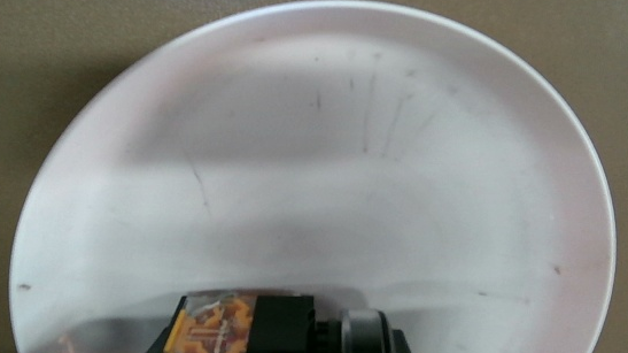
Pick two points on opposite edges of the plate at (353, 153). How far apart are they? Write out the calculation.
Physical span ≈ 16.7 cm
Edges: (26, 203), (611, 206)
Span in the image = √((611 - 26)² + (206 - 203)²) = 585 px
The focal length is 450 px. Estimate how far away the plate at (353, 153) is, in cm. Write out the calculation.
Depth = focal length · physical span / span in the image = 450 · 16.7 / 585 = 12.8 cm
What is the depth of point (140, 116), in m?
0.120
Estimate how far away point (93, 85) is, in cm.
12.6
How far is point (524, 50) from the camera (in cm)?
13.7
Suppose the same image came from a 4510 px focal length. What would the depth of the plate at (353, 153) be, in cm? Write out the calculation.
Depth = focal length · physical span / span in the image = 4510 · 16.7 / 585 = 128.7 cm
